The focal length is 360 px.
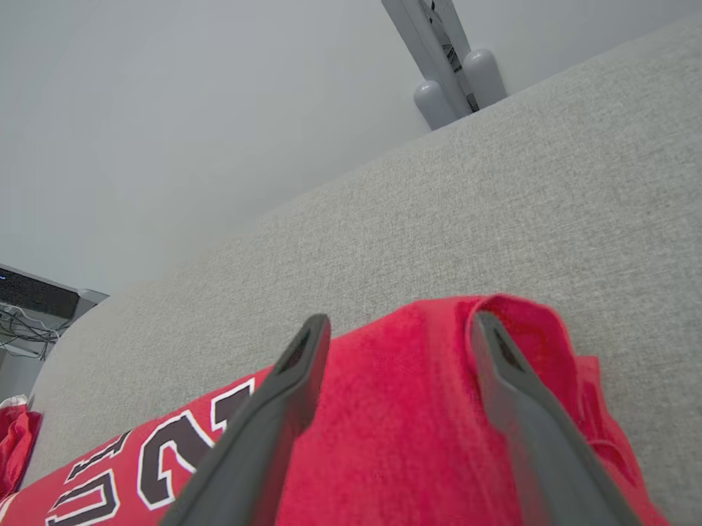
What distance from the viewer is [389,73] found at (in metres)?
0.454

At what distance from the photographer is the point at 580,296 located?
122 millimetres

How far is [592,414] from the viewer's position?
94 millimetres

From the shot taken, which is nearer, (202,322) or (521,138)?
(521,138)

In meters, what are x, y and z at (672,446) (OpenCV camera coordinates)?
(0.092, 0.053, 0.087)

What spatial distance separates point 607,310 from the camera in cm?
11.5

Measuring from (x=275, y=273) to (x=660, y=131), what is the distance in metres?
0.230

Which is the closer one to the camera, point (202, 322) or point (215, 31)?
point (202, 322)

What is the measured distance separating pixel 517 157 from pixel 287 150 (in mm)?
445

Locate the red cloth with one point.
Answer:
(397, 431)

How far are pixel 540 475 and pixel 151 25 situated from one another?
0.551 meters

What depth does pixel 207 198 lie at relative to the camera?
0.669 m

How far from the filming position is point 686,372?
0.093m

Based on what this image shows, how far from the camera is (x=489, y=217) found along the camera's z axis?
0.168 metres

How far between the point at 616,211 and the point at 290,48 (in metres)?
0.430

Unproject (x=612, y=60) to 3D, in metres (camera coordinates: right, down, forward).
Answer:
(0.132, -0.104, 0.172)

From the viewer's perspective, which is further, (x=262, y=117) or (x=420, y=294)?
(x=262, y=117)

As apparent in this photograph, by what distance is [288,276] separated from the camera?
252mm
